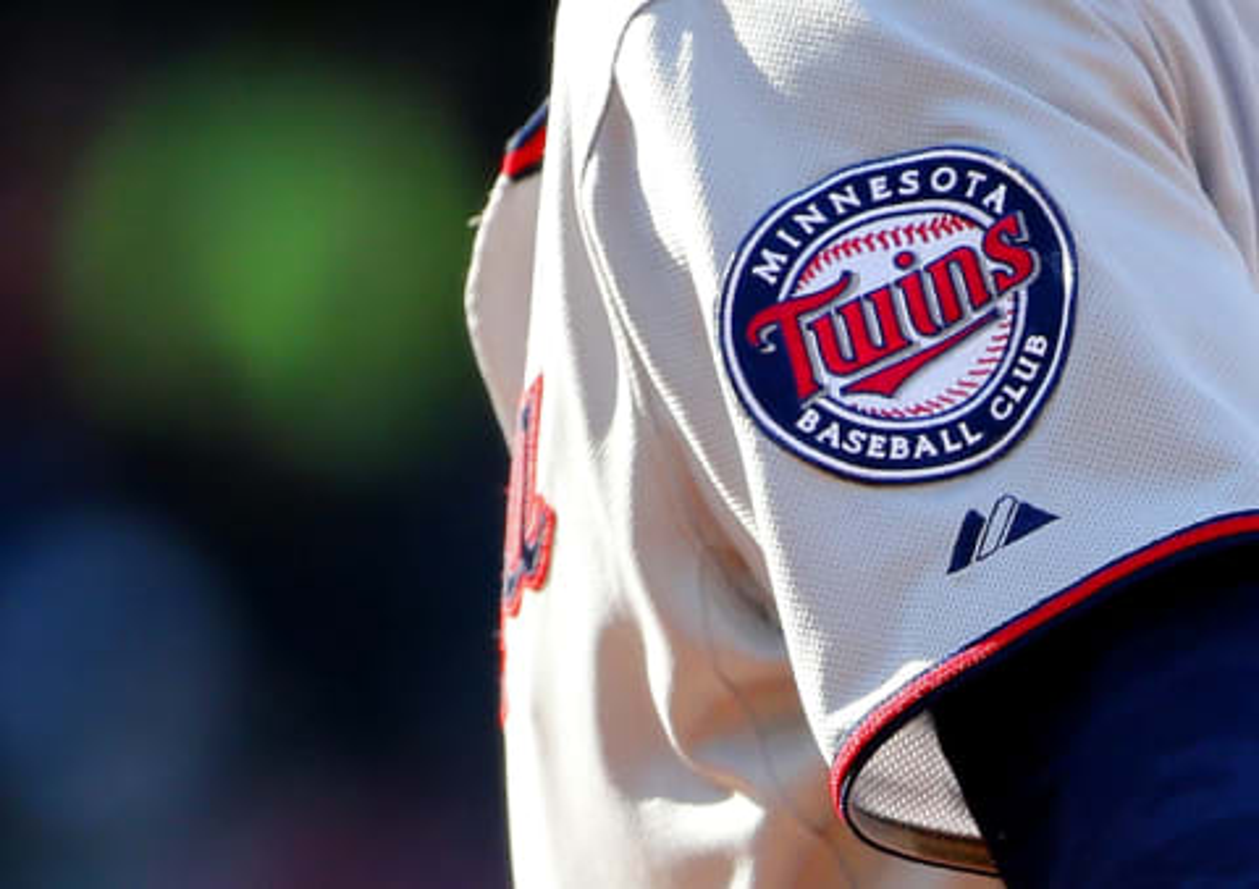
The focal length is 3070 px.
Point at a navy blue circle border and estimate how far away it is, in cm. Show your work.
Position in the image: (1021, 413)
Opposite edges: (735, 389), (1074, 250)
Apparent size = sqrt((1074 - 735)^2 + (389 - 250)^2) = 366 px
Actual size: about 9.4 cm
Distance = focal length * actual size / apparent size = 3070 * 9.4 / 366 = 78.8 cm
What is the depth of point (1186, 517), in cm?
75.6
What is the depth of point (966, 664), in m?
0.76
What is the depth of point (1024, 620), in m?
0.76
